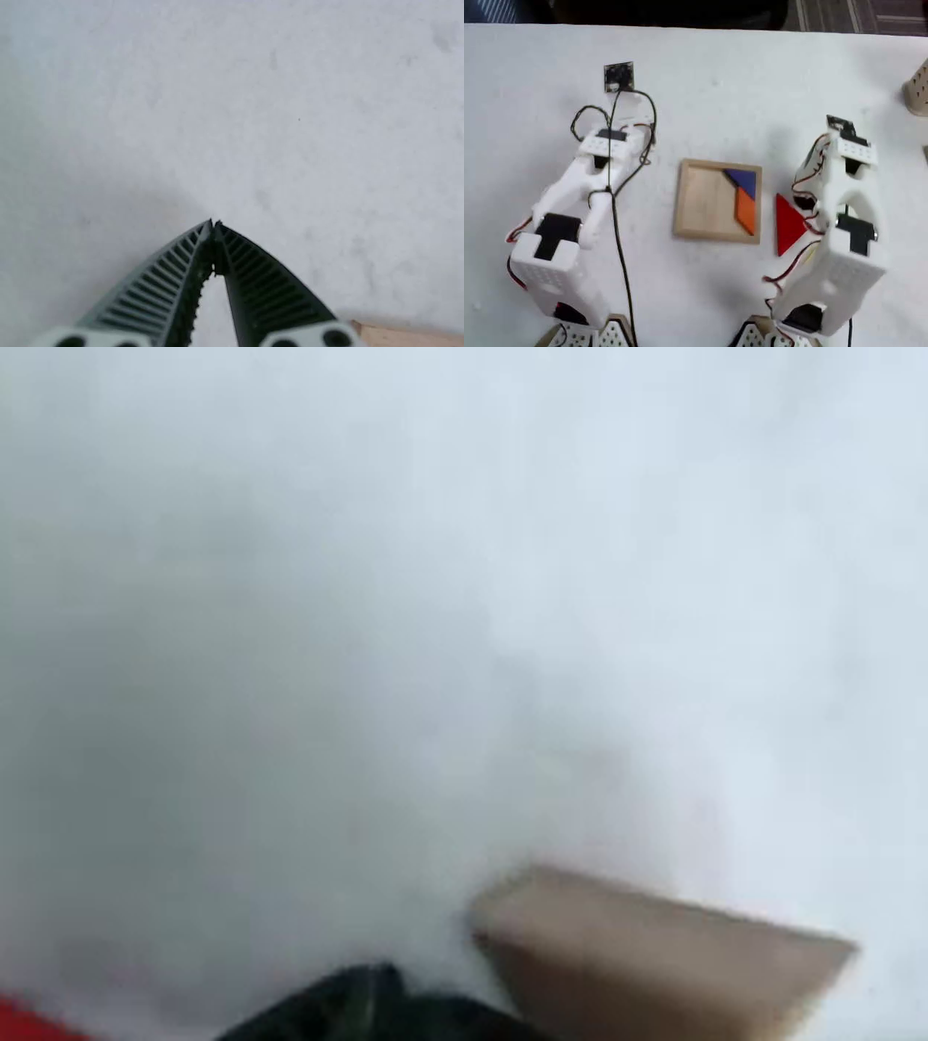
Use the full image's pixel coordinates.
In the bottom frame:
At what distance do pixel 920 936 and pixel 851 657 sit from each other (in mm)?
30

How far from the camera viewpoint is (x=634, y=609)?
0.114m

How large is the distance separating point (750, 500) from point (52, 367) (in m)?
0.057

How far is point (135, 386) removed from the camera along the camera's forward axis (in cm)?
11.0

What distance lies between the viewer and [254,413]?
0.362 feet

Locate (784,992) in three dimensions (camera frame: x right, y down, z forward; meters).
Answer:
(0.027, 0.025, 0.112)

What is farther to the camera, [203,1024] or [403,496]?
[203,1024]

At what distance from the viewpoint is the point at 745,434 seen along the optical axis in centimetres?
10.7

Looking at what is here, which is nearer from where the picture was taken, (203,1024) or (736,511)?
(736,511)

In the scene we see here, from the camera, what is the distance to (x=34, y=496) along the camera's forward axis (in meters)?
0.115

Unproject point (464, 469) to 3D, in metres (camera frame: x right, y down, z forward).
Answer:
(0.000, -0.018, 0.111)

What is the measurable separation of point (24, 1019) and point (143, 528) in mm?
56

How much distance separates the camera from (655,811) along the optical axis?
0.403 feet

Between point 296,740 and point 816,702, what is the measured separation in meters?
0.047

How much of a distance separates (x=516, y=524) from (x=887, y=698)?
0.036 metres

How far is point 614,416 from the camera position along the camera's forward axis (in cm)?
10.8

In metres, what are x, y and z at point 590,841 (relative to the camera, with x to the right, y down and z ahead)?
(0.012, 0.014, 0.125)

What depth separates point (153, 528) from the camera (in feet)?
0.379

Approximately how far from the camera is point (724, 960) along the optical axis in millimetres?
116
